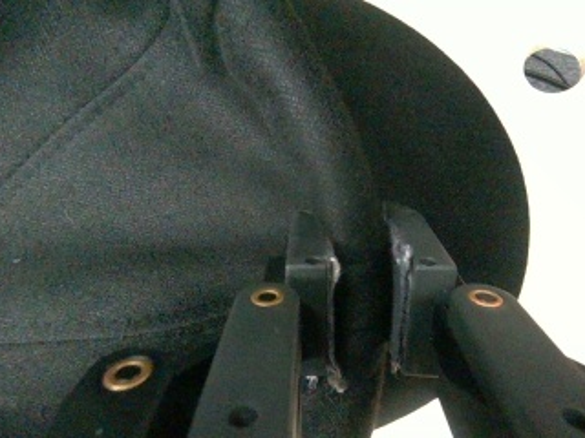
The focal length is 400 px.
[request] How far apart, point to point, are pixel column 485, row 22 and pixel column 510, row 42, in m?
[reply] 0.030
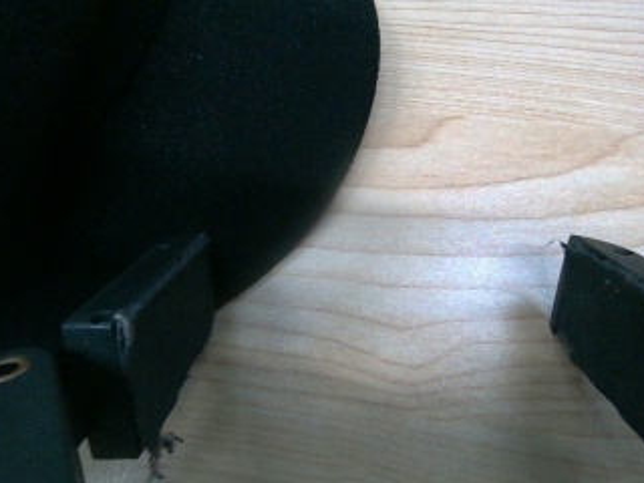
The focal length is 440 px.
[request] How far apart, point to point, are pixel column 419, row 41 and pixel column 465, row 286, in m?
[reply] 0.092
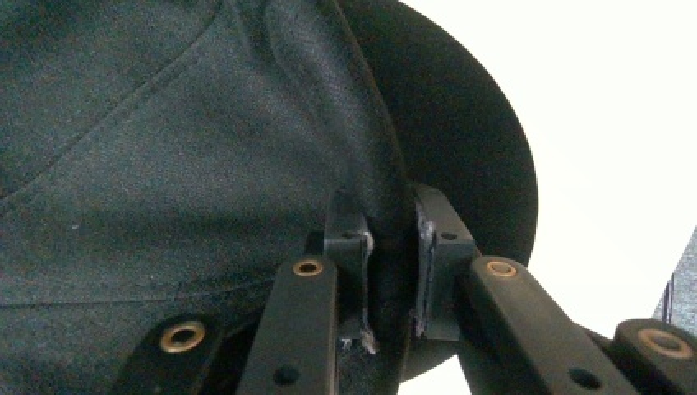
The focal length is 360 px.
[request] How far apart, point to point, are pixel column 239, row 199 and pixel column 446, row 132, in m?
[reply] 0.090
